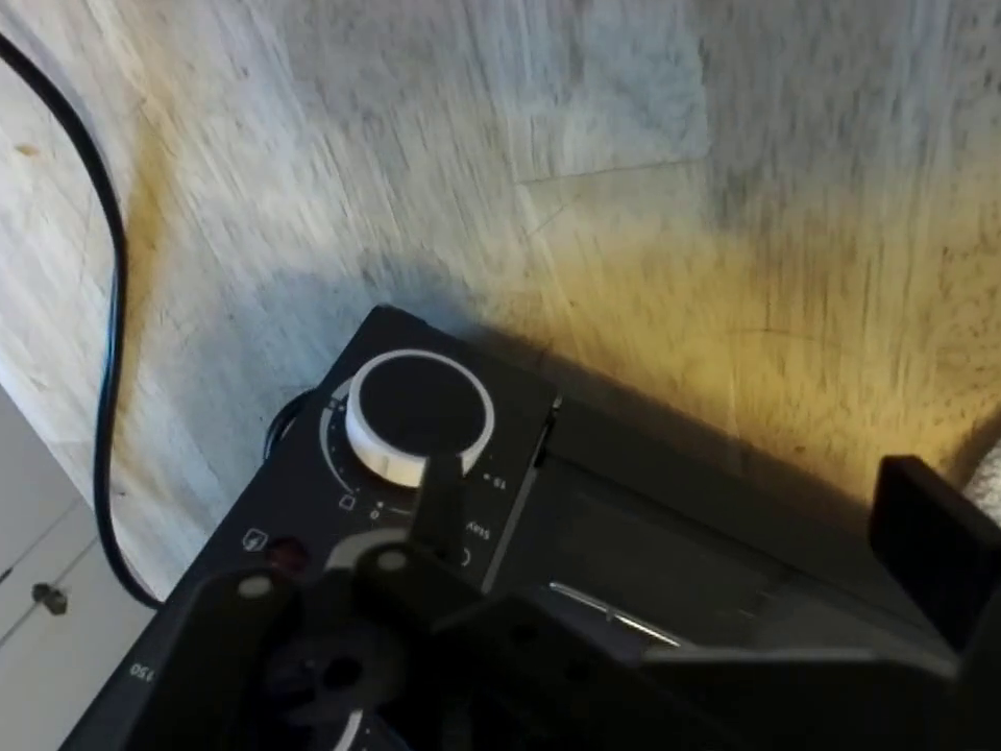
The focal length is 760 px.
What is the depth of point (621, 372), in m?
0.294
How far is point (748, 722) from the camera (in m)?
0.085
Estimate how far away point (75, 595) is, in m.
1.447
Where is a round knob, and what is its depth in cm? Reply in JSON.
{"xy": [418, 400], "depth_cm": 22.9}
